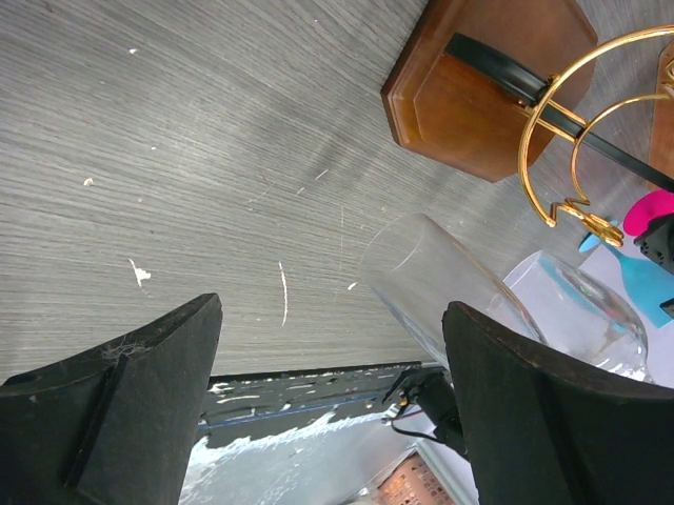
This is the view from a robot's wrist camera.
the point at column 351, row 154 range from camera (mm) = 277
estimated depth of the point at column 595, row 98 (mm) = 406
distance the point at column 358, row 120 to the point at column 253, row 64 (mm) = 81
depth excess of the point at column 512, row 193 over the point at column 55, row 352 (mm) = 190
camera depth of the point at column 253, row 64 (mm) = 203
